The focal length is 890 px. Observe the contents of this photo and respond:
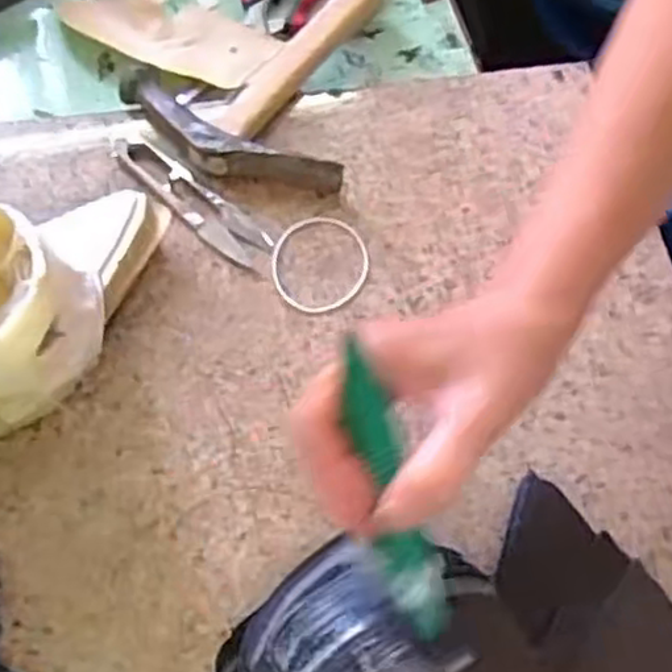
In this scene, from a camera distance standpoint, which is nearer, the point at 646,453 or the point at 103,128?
the point at 646,453

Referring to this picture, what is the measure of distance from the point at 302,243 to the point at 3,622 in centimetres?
24.1

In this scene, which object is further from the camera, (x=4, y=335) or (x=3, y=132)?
(x=3, y=132)

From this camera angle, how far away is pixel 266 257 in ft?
1.584

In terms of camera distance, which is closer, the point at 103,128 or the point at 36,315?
the point at 36,315

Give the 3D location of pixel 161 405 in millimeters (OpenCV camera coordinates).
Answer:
(-89, 35, 446)

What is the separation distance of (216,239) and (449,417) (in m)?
0.199

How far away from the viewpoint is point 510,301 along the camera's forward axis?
14.71 inches

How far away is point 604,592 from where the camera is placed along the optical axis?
388 mm

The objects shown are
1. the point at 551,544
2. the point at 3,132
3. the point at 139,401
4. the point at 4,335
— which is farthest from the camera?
the point at 3,132

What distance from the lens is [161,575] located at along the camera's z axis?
0.411 m

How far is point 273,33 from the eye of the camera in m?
0.567

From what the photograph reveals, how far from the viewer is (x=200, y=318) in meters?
0.471

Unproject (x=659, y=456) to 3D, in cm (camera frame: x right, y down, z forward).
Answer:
(15.5, 5.7, 45.3)

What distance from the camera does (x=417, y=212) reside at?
0.503 metres

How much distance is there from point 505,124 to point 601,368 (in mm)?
158

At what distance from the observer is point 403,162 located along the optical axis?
51.6 centimetres

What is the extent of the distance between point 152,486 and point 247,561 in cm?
5.7

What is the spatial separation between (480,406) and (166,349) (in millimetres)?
185

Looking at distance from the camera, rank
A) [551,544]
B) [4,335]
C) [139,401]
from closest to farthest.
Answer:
[4,335] < [551,544] < [139,401]

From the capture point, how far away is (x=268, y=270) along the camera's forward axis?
18.92 inches

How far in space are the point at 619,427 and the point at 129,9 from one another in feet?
1.301

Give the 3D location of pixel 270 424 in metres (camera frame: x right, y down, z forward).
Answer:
(-0.033, 0.044, 0.447)
